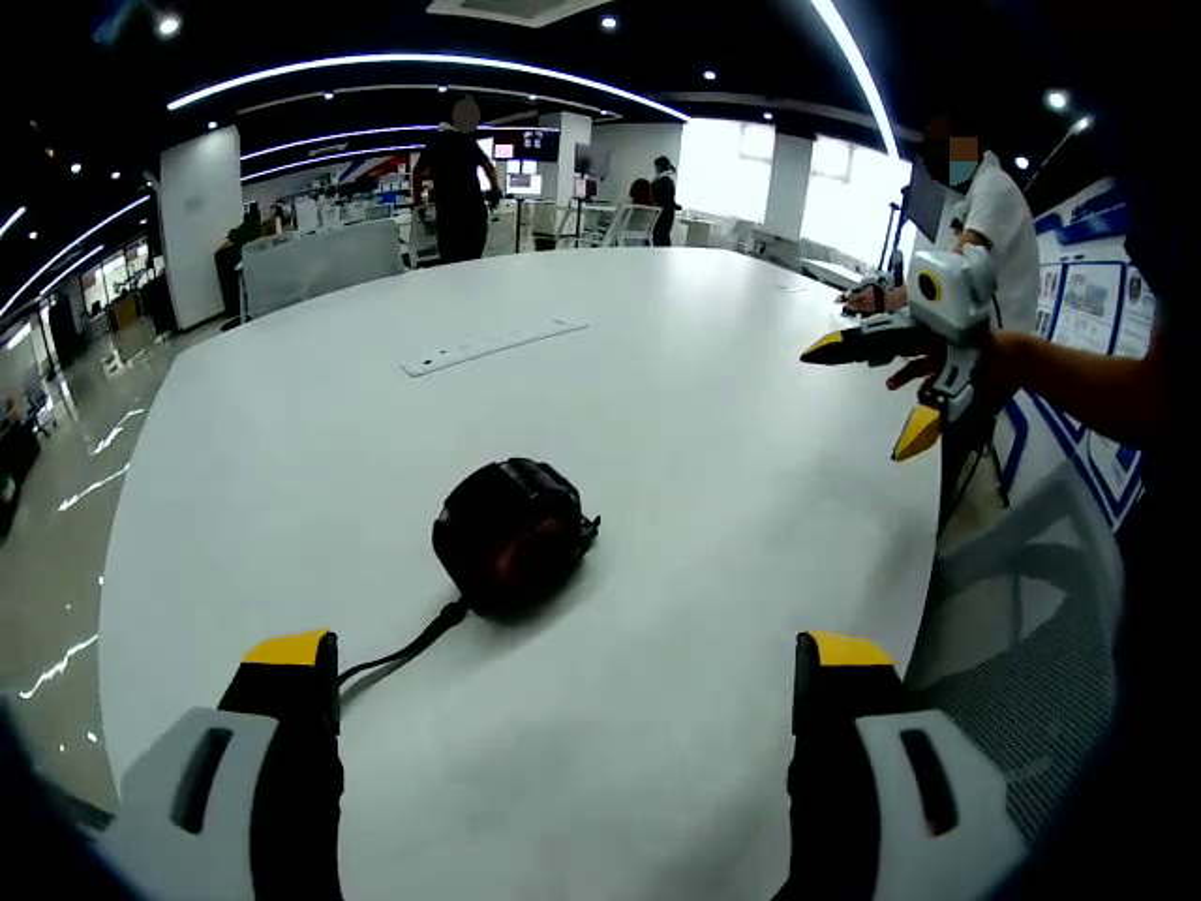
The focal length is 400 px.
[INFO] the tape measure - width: 90 mm
